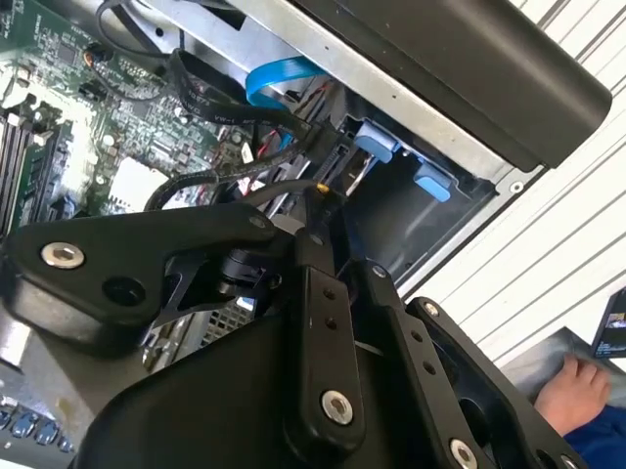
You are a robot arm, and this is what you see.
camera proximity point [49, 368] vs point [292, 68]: point [49, 368]
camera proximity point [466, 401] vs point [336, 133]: point [466, 401]
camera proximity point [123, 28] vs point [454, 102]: point [454, 102]
